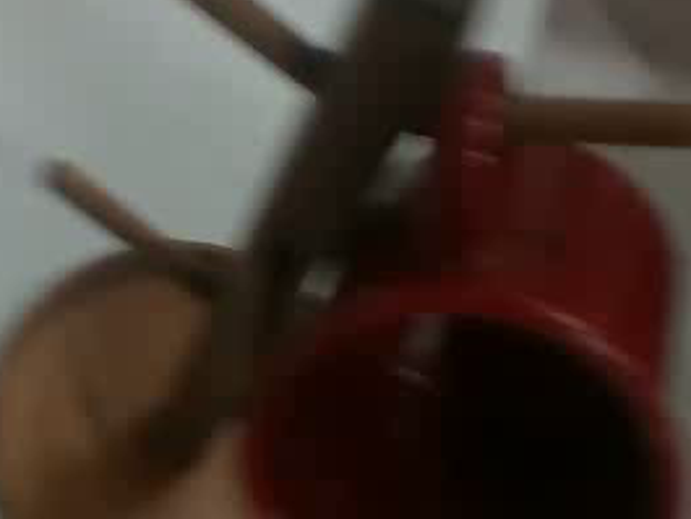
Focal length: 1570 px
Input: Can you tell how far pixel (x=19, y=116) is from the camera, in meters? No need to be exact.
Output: The z-distance from the camera to pixel (x=19, y=116) is 0.62 m.
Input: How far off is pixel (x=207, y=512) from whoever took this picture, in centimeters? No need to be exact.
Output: The estimated depth of pixel (x=207, y=512) from the camera is 57 cm.
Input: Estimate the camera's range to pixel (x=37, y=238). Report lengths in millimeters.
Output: Pixel (x=37, y=238) lies at roughly 600 mm from the camera.
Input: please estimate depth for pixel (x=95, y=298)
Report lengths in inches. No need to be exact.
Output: The range from the camera to pixel (x=95, y=298) is 23 in.
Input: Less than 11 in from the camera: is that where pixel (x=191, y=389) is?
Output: no
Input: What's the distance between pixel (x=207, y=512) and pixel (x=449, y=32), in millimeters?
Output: The straight-line distance between pixel (x=207, y=512) and pixel (x=449, y=32) is 303 mm.
